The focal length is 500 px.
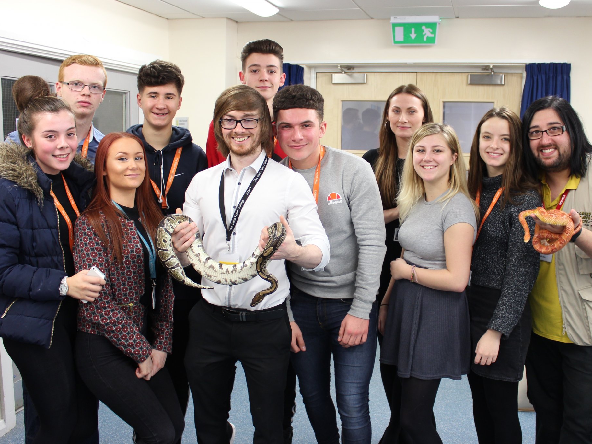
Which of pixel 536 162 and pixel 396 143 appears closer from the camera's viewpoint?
pixel 536 162

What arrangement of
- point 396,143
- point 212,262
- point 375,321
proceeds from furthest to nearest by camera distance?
point 396,143
point 375,321
point 212,262

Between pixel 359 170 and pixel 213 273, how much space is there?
929 millimetres

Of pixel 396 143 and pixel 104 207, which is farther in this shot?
pixel 396 143

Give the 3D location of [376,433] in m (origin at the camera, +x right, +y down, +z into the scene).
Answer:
(0.59, 1.57, 3.66)

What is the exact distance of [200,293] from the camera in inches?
112

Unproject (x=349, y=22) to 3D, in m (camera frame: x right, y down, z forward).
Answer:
(0.66, -2.47, 6.12)

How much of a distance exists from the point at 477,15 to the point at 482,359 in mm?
4528

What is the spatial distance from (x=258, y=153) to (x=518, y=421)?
73.9 inches

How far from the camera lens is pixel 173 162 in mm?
2907

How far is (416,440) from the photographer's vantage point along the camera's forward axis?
2483mm

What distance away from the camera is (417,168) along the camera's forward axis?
257 cm

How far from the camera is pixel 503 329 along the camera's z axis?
7.66 feet

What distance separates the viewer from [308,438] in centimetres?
369

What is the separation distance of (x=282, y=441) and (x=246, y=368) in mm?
434

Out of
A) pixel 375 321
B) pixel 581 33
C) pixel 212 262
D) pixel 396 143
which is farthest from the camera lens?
pixel 581 33

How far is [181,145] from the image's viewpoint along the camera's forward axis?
296 cm

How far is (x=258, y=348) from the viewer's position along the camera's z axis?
232 centimetres

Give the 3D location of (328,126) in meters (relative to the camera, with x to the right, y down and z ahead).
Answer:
(0.43, -1.25, 6.53)

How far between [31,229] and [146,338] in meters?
0.76

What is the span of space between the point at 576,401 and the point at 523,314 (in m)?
0.46

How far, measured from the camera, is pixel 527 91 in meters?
5.70
